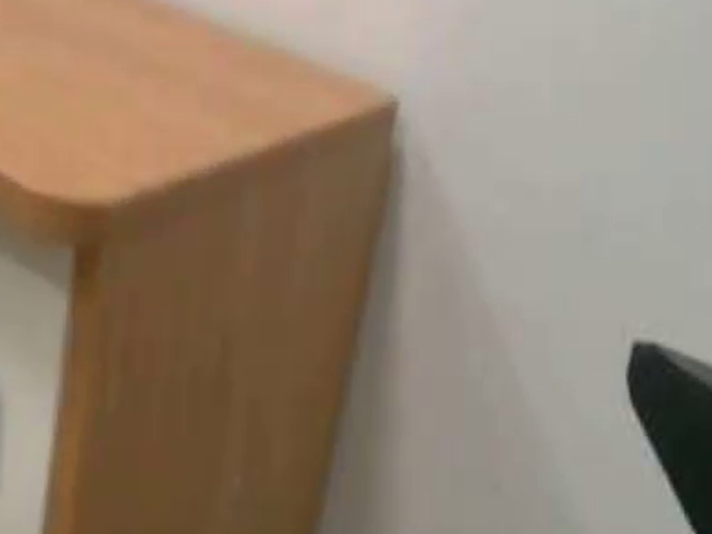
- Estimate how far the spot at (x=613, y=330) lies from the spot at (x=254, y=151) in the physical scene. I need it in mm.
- 270 mm
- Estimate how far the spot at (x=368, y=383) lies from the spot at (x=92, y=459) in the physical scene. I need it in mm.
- 318 mm
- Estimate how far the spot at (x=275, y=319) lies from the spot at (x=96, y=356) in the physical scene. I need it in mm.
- 169 mm
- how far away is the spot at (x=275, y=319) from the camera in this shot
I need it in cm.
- 51.0 cm
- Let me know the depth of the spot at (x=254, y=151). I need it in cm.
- 43.7 cm
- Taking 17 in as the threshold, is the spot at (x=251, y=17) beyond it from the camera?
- yep
